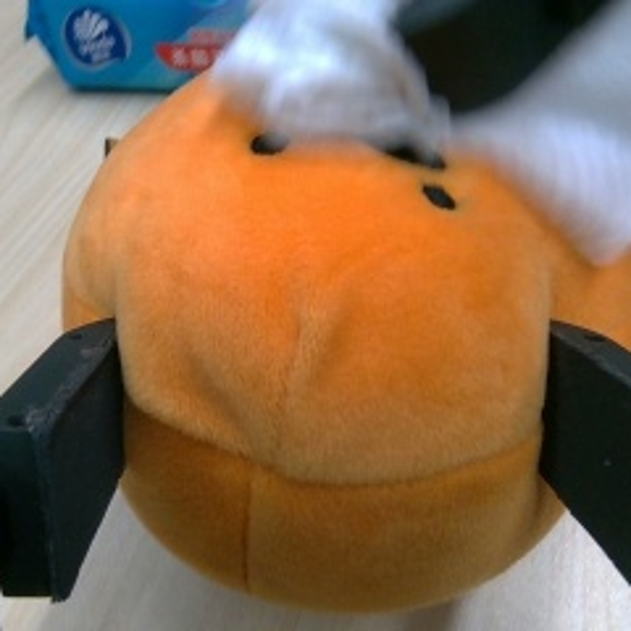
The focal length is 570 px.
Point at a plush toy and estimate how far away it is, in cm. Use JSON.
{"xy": [332, 272], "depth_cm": 7.3}
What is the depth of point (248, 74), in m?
0.085
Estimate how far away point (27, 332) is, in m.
0.205
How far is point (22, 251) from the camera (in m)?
0.232
